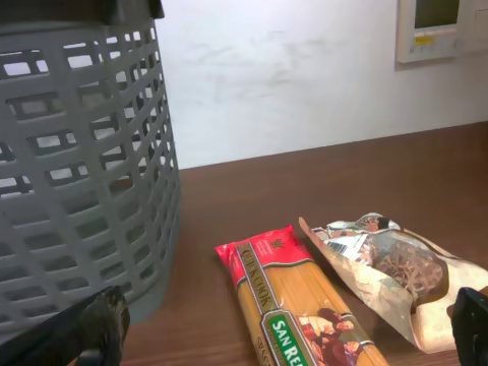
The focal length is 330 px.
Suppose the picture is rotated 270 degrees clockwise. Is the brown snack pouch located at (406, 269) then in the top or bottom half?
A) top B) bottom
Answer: A
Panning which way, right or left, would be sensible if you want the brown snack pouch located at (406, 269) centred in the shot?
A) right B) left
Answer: A
